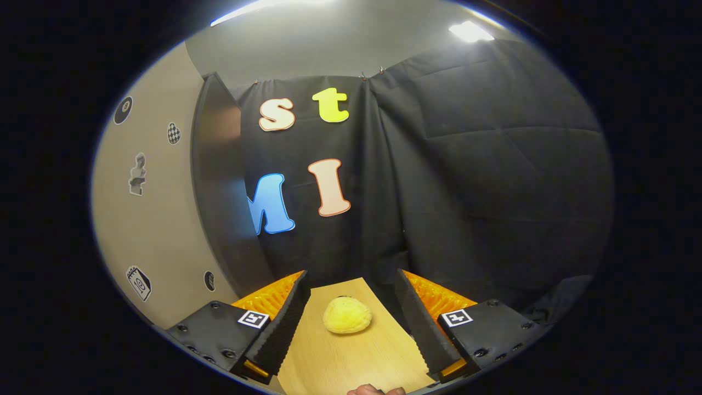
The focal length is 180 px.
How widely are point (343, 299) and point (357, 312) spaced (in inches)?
3.74

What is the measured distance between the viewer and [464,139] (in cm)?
56.7

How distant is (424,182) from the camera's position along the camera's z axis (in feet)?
2.455

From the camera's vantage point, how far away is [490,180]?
51.8 centimetres

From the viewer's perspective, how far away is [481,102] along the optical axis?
1.495 feet

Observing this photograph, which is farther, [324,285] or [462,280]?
[324,285]

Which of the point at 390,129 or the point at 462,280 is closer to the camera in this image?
the point at 462,280

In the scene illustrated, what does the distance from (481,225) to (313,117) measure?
1.016 meters

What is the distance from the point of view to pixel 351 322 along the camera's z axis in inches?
18.26

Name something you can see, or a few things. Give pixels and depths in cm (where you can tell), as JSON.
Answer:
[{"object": "soft yellow round coaster", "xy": [346, 316], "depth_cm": 47.5}, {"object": "dark edge-on panel", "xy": [219, 181], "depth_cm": 34.9}, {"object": "wooden table", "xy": [340, 367]}, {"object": "pale panel", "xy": [148, 219]}]

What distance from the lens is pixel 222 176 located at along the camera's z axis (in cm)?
36.7

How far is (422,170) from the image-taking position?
2.449 ft

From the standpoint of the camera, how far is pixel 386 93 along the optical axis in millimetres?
811

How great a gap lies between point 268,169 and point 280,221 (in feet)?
0.968

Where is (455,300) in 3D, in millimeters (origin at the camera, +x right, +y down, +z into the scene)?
(67, 73, 82)

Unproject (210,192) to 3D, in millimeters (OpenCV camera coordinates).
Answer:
(-314, -23, 295)

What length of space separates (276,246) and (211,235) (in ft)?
1.795

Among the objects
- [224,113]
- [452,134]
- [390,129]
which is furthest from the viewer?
[390,129]
